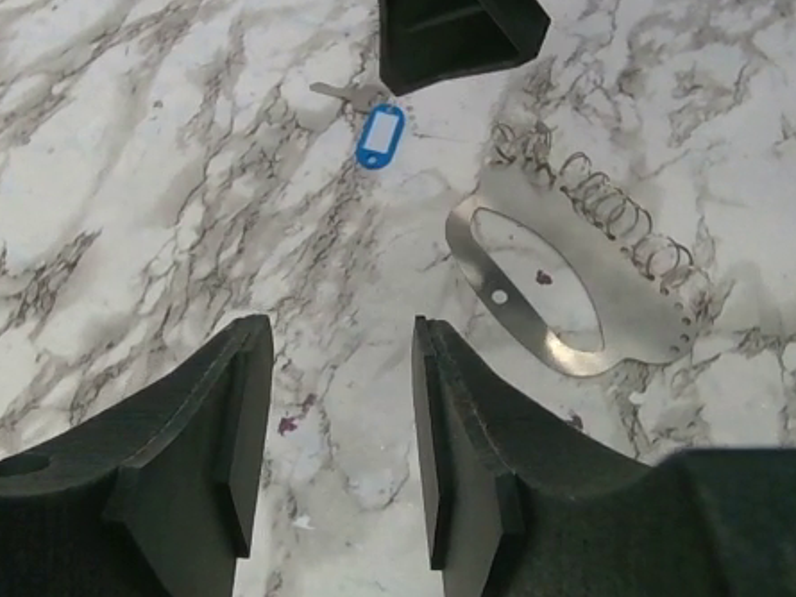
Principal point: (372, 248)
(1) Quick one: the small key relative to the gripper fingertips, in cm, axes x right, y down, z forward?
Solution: (-0.1, -11.6, 30.5)
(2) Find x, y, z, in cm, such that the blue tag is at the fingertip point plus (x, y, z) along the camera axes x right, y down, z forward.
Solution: (1.5, -9.6, 28.7)
